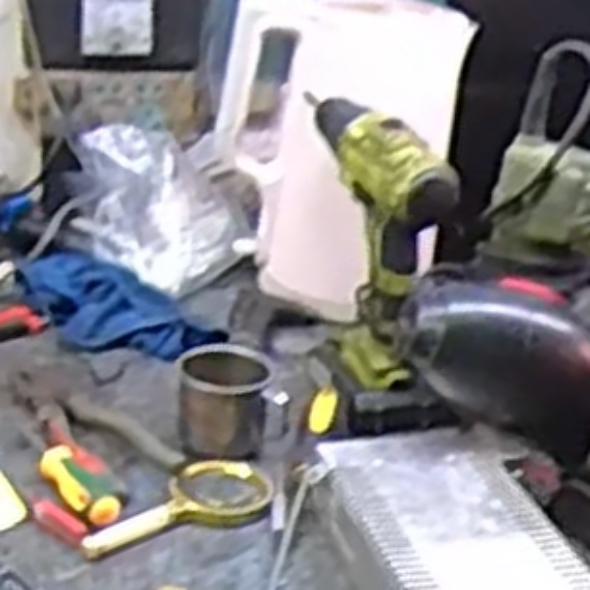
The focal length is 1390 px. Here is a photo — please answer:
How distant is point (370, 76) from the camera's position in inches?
51.67

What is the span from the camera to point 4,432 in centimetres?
101.9

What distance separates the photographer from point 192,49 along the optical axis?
1381mm

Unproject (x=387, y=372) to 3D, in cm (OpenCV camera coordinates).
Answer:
(7.1, 6.0, 107.9)

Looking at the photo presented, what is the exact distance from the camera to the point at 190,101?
141.3 cm

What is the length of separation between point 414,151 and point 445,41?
28.7 cm

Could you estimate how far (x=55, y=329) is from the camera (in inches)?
46.72

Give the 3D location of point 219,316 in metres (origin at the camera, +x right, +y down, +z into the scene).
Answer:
(-0.066, 0.019, 1.213)

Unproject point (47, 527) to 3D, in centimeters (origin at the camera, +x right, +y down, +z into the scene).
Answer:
(-16.3, 15.3, 90.0)

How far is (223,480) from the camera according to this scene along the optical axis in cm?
97.8

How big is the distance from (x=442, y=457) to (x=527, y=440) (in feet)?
0.243

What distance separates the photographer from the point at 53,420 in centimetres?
104.1

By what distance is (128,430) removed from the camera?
3.353 ft

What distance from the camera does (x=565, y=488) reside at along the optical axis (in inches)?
38.10

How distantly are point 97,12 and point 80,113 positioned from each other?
107 millimetres

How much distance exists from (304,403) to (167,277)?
0.273 metres
